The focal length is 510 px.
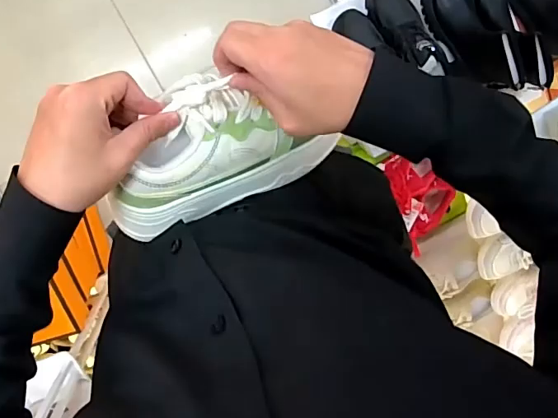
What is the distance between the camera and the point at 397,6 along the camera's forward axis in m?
0.895

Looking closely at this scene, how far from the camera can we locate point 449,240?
3.413ft

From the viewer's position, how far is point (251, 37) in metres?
0.341

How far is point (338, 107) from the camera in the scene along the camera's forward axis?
34.1 cm

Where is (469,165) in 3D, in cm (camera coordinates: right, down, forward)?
(13.8, -2.9, 34.6)

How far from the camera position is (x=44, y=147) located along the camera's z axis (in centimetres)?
30.5

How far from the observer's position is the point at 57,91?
304 mm

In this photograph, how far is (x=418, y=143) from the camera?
0.347 meters

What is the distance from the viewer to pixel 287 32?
344 mm

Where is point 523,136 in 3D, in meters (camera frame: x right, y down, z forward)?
(0.182, -0.049, 0.341)

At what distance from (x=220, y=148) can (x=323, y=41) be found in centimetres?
11.2

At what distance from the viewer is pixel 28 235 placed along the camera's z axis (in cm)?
29.9

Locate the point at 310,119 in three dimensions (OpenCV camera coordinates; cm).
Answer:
(2.2, -6.1, 34.9)
